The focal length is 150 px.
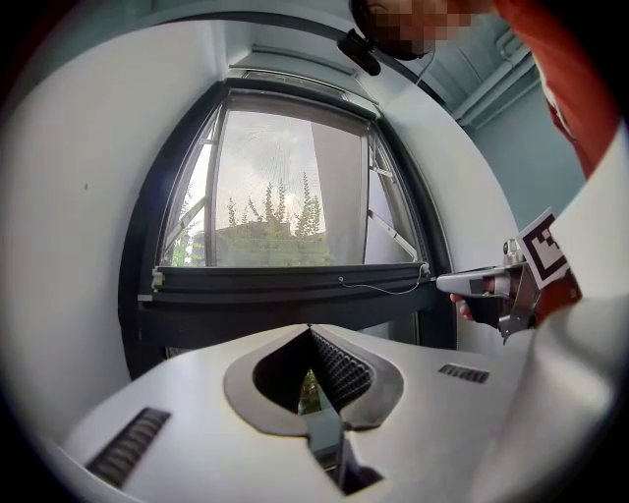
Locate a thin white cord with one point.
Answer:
(393, 293)

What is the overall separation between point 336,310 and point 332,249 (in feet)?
1.43

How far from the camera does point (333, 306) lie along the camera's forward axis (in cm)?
26.7

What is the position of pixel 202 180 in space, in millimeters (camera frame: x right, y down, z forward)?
(-380, -245, 422)

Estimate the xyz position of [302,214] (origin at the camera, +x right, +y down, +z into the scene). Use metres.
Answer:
(-0.042, -0.150, 0.613)

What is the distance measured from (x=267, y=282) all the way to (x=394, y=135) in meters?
0.77

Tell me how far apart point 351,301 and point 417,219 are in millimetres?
362

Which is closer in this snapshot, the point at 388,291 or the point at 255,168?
the point at 388,291

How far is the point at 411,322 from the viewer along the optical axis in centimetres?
44.9

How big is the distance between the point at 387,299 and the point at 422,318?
0.876 ft

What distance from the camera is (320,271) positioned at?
10.75 inches

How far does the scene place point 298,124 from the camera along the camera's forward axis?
1.786 feet

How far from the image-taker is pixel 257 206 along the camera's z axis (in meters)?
0.55

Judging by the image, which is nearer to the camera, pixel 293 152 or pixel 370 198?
pixel 293 152

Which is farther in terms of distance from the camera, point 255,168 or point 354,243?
point 354,243

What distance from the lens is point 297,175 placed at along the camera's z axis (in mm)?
581

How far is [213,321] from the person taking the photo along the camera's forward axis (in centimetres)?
20.1

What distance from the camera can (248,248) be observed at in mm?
563
